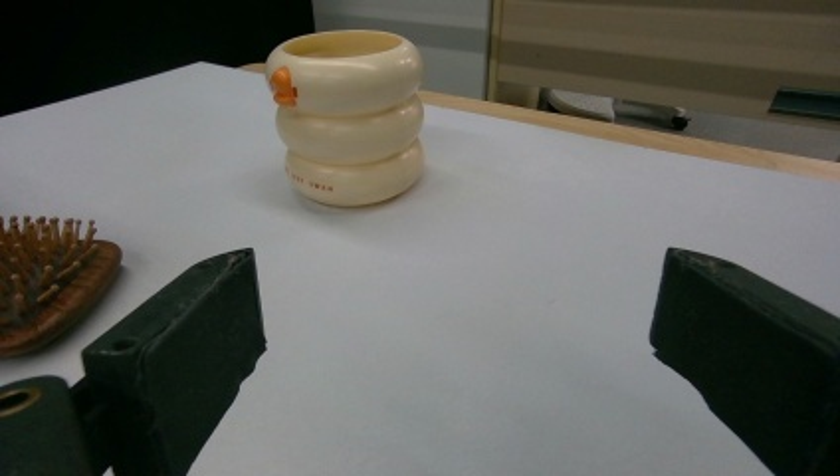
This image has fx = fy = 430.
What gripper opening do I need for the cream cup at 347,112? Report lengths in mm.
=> Maybe 97 millimetres.
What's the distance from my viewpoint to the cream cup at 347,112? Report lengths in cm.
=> It's about 26 centimetres away.
